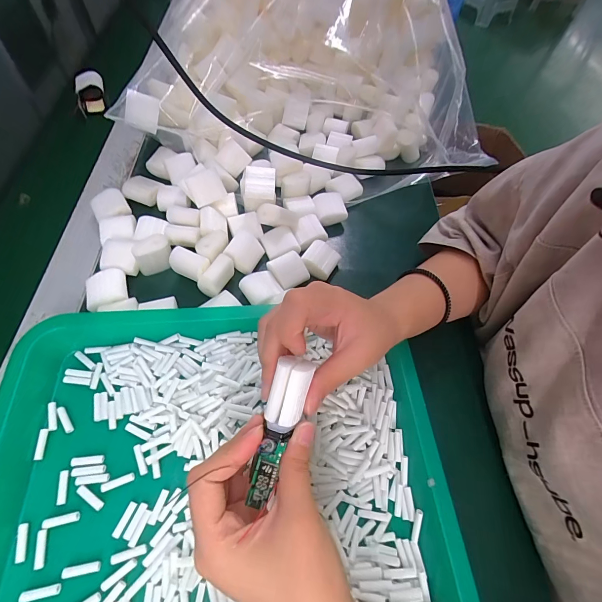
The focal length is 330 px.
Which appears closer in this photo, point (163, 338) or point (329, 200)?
point (163, 338)

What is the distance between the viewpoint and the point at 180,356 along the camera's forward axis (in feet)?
0.995

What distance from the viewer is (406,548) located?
242mm

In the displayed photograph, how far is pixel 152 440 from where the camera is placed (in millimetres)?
263

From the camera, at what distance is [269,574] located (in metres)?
0.158

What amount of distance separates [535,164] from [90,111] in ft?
1.888

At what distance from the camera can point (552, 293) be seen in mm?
208

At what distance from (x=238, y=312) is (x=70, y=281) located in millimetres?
185

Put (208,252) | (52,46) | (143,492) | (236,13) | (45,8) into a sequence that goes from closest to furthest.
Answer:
(143,492)
(208,252)
(236,13)
(45,8)
(52,46)

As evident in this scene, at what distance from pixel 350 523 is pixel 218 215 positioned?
316mm

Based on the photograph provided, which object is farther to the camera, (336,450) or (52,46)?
(52,46)

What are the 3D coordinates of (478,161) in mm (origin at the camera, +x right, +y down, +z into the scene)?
(217, -170, 404)

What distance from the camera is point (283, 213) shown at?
367 millimetres

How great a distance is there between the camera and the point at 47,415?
268mm

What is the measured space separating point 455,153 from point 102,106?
0.509 metres

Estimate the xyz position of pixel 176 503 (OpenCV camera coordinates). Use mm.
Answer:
(-92, 150, 245)

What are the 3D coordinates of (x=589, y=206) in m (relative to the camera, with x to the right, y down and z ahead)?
(0.163, -0.054, 0.187)

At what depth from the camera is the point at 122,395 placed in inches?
11.05

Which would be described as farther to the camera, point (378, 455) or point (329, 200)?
point (329, 200)

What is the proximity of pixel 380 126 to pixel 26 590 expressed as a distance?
57.0cm

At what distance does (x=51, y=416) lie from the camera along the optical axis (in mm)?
269

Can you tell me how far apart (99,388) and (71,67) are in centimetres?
146.0

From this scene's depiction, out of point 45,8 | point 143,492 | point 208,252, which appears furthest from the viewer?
point 45,8
